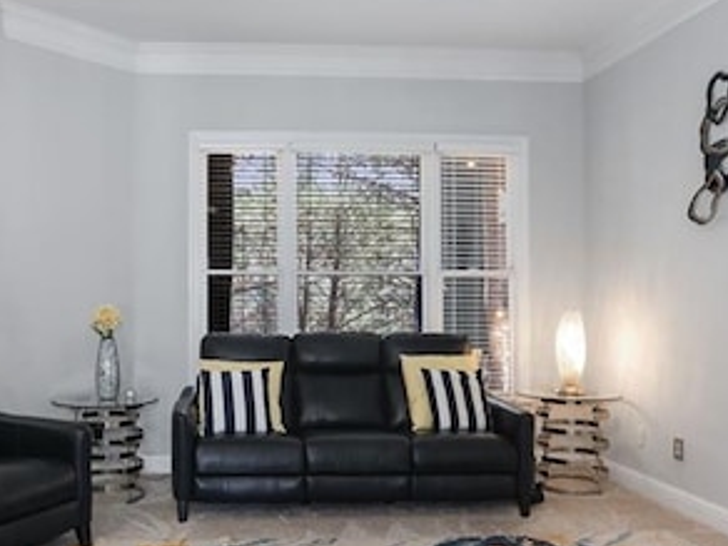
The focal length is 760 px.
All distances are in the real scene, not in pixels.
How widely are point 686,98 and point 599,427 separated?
6.54 ft

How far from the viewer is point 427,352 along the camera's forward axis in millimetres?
4786

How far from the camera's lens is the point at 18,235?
4.23 meters

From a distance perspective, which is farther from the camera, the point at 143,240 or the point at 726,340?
the point at 143,240

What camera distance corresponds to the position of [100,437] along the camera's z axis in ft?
14.0

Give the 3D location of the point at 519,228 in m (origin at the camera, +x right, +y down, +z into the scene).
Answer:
(1.05, -0.30, 5.53)

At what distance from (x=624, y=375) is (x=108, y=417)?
317 centimetres

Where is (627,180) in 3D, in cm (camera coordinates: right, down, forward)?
(160, -56, 505)

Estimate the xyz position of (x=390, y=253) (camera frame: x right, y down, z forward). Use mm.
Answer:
(156, -131, 5415)

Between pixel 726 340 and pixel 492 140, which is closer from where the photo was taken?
pixel 726 340

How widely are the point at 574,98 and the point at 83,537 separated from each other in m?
4.29

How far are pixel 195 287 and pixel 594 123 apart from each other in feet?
9.57

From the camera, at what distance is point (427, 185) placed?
5.45 m

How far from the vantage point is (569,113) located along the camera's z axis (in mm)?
5599

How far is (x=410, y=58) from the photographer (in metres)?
5.32

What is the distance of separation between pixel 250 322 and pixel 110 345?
3.60 ft

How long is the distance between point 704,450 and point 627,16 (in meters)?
2.54

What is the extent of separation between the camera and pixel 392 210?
543 cm

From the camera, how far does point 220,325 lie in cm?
514

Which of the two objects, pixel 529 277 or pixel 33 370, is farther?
pixel 529 277

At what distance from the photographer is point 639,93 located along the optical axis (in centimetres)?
494
